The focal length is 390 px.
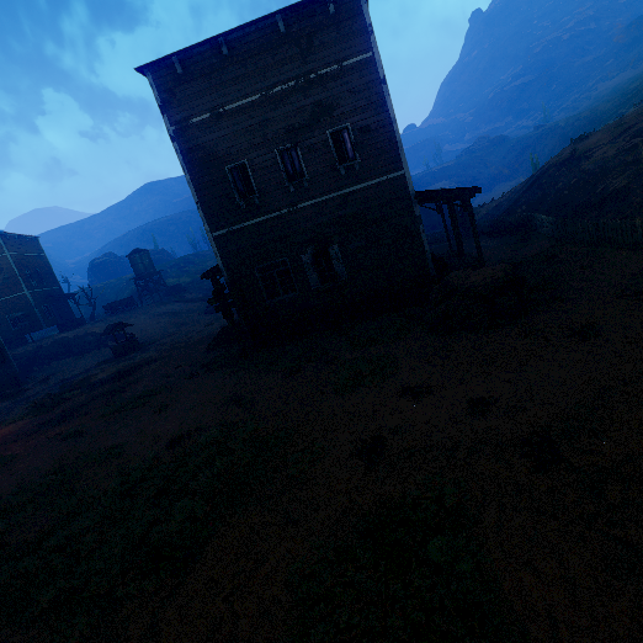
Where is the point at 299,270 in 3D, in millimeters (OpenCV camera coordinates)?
(-808, -2017, 15675)

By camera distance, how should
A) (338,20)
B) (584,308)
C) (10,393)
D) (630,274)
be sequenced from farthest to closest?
1. (10,393)
2. (338,20)
3. (630,274)
4. (584,308)

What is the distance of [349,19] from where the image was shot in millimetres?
13327

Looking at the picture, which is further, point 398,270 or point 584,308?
point 398,270

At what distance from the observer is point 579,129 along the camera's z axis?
62562mm

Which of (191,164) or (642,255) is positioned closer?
(642,255)

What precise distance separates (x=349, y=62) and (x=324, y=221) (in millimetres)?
5390

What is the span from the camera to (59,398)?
1984cm

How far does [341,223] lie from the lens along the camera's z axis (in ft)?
49.2

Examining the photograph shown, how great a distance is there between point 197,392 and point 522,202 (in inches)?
1015

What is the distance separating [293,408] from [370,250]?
775cm

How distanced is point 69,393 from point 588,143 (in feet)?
118

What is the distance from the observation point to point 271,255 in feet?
51.4

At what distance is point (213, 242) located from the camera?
15834mm

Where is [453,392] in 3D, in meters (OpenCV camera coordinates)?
(2.64, 1.40, 7.64)

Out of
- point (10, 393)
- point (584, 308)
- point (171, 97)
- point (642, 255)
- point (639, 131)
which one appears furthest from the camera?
point (10, 393)

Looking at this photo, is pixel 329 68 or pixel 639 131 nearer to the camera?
pixel 329 68

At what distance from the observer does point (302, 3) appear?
13209 millimetres

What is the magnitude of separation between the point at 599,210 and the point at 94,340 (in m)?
39.9

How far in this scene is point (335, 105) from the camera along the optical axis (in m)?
14.0

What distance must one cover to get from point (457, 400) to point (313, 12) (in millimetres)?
13705

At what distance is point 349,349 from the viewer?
41.5 feet

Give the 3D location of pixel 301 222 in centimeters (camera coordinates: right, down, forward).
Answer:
(-74, -380, 1520)
